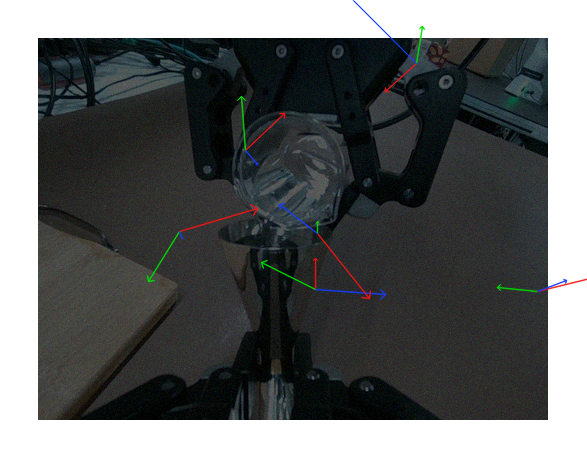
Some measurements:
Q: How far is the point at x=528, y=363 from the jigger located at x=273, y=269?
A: 33.0 cm
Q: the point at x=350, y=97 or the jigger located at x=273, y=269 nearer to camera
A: the jigger located at x=273, y=269
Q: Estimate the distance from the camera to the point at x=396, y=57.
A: 13.8 cm
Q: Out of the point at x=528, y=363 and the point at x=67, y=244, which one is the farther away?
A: the point at x=528, y=363
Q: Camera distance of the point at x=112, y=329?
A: 20.9 cm
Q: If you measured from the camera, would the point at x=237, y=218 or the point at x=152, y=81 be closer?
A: the point at x=237, y=218
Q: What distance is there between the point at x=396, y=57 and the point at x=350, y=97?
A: 2.5 cm
